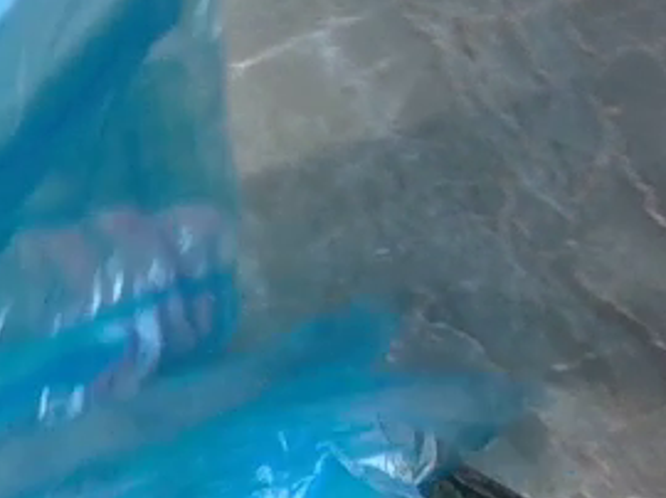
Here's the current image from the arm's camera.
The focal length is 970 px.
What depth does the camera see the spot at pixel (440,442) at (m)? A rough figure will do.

0.20

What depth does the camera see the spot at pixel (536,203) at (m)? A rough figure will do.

0.19

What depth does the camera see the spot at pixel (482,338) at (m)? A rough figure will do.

0.20

